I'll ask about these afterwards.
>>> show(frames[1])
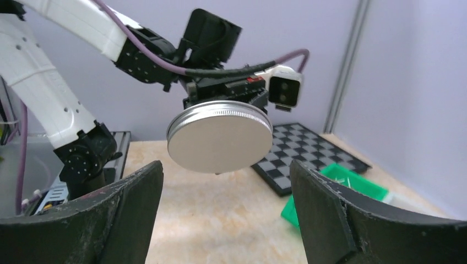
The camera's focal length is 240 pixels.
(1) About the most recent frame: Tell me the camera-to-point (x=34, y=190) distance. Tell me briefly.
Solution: Looks like 19in.
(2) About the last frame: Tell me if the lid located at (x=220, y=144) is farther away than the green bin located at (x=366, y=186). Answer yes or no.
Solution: No
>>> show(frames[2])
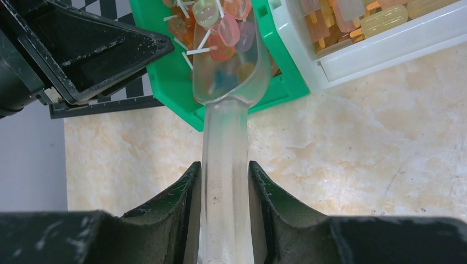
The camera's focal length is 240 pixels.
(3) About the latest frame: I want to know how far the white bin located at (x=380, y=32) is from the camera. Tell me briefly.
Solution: That's 6in.
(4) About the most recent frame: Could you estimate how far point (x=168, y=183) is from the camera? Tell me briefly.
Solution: 13in or so.
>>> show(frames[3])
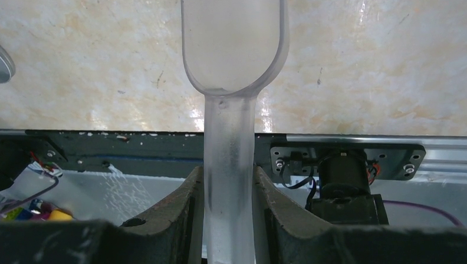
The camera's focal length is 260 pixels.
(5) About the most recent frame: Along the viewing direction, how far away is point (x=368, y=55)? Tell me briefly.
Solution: That's 10in.
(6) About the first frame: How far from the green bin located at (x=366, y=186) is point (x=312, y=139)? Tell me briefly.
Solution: Just about 12in.
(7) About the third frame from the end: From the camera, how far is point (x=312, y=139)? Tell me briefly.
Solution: 31in.
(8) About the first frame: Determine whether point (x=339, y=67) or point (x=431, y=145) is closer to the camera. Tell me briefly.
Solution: Pretty sure it's point (x=431, y=145).
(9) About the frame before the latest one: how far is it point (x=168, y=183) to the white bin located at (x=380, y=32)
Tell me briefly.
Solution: About 11in apart.
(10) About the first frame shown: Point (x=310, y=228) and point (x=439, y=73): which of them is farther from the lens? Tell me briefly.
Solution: Point (x=439, y=73) is more distant.
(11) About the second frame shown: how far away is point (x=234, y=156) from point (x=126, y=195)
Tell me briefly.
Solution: Somewhere around 12in.
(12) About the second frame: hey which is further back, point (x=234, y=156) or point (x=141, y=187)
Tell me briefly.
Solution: The farther one is point (x=141, y=187).
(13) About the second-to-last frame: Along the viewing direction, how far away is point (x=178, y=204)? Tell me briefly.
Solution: Maybe 3in.
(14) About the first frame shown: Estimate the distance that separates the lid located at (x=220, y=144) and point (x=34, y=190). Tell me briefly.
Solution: Approximately 20in.
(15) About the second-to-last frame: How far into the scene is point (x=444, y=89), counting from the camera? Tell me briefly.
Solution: It's 7in away.
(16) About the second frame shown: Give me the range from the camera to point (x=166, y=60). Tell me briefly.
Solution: Depth: 9in.
